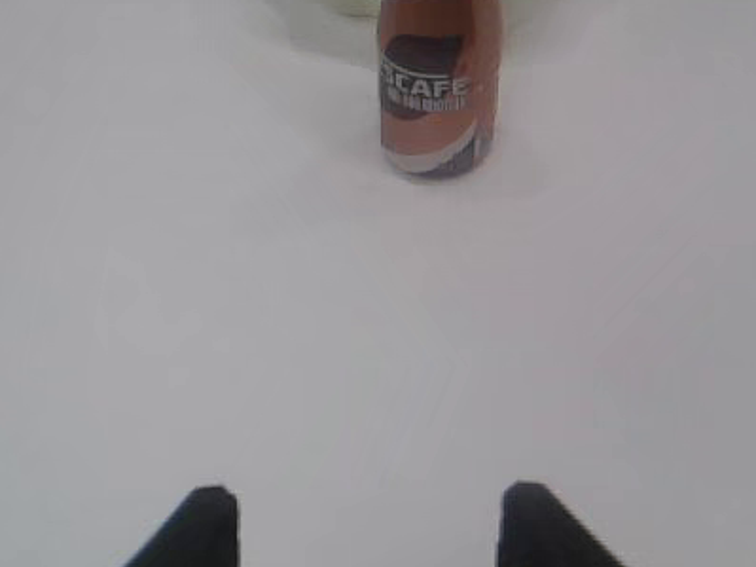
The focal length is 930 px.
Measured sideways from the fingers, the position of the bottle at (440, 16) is 3 centimeters right.
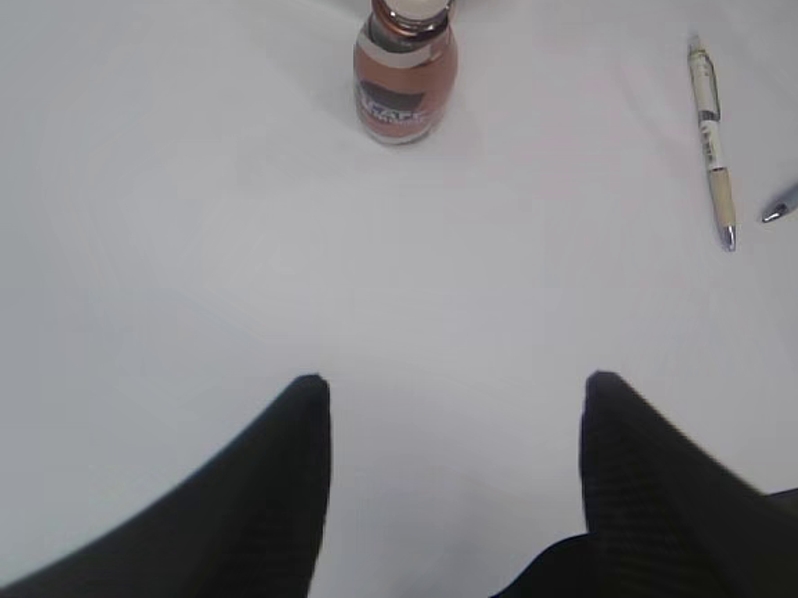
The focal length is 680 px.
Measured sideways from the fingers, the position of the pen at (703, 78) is 17 centimeters right.
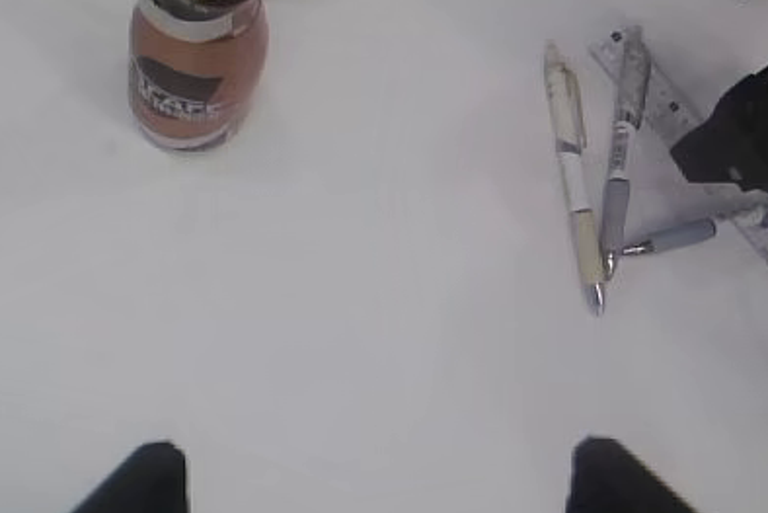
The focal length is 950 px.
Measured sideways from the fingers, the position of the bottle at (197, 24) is 7 centimeters left.
